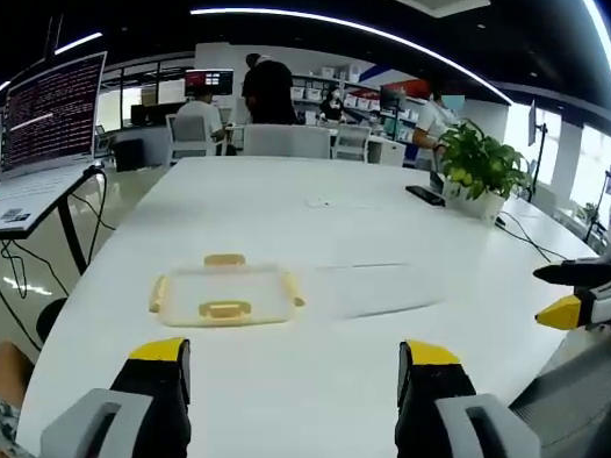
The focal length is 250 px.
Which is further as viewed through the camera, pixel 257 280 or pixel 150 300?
pixel 257 280

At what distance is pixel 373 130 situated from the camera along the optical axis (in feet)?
14.38

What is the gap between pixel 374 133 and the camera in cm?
435.9

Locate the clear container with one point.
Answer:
(227, 294)

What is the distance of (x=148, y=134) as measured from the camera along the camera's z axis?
3418 mm

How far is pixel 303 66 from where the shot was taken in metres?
4.76

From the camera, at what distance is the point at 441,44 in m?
3.30

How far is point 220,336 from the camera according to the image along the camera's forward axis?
0.25m

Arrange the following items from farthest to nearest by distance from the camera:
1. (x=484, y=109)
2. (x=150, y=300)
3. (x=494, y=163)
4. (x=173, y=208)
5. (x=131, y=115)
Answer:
(x=484, y=109) → (x=131, y=115) → (x=494, y=163) → (x=173, y=208) → (x=150, y=300)

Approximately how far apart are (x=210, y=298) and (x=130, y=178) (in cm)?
393.4

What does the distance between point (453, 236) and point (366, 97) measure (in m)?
5.36

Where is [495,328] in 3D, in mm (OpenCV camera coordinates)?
(301, 154, 276)

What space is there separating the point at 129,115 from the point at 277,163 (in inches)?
201.17

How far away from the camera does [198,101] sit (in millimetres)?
2030

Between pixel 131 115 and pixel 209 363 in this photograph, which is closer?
pixel 209 363

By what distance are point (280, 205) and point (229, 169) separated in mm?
383

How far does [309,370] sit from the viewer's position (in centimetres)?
22.3

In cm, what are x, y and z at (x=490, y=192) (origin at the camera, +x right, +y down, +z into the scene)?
(63.4, -12.5, 65.7)

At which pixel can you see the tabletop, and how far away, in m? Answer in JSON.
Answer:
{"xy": [311, 221], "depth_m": 0.537}
